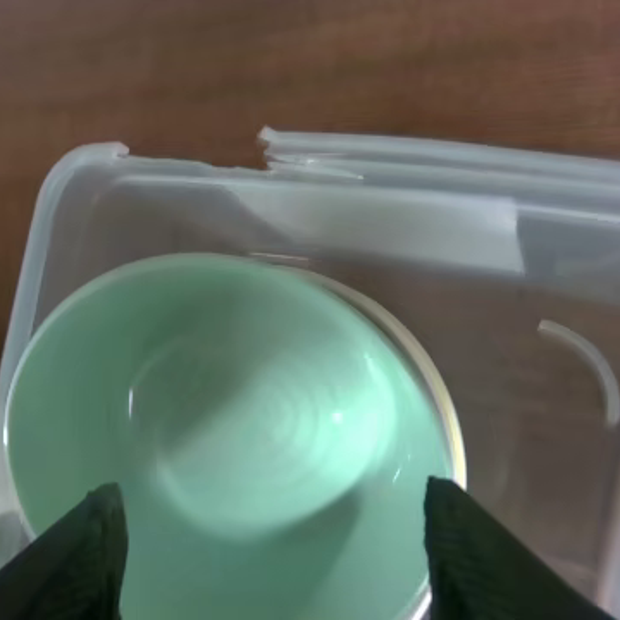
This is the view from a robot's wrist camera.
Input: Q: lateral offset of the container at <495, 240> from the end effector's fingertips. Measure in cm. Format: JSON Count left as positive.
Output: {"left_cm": -6.3}
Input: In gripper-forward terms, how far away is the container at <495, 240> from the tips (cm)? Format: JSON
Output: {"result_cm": 7.3}
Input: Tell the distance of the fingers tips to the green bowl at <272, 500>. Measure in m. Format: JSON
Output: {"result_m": 0.076}
